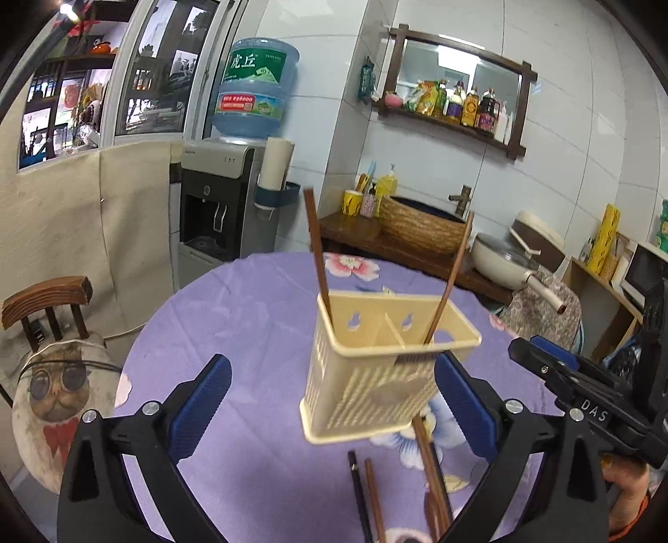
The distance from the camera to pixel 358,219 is 1122mm.
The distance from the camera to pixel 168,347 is 293mm.
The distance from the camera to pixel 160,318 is 333mm.
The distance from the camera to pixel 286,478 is 194mm.
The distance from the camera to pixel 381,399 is 208mm.
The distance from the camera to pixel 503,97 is 797mm.
